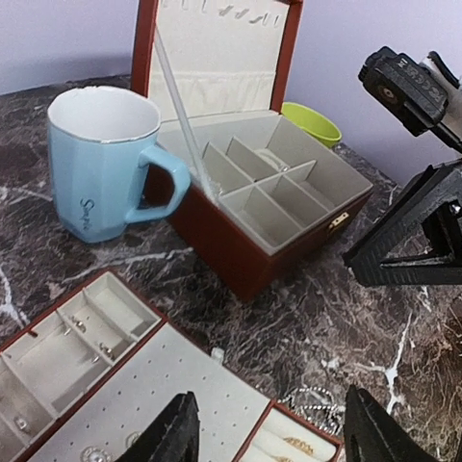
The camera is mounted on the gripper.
Should the camera swing left or right to bring the blue mug toward the centre of the view?

Left.

If the photo were mistakenly rotated 180 degrees and then flipped top-to-bottom, which side of centre would the blue mug be on, right or left?

Right.

